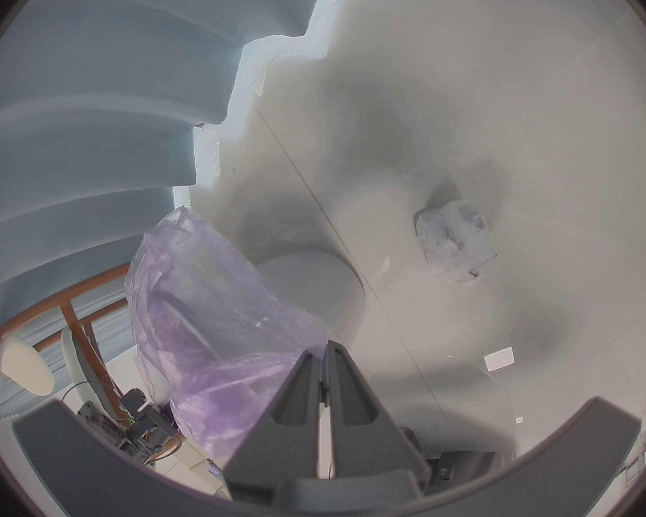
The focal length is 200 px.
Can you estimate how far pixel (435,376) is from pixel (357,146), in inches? 15.9 inches
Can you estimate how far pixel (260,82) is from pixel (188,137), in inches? 7.7 inches
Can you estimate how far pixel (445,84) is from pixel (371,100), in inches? 3.9 inches
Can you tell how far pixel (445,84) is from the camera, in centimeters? 16.5 centimeters
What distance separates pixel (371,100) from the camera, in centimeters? 21.1 centimeters
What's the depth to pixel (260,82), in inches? 10.5 inches
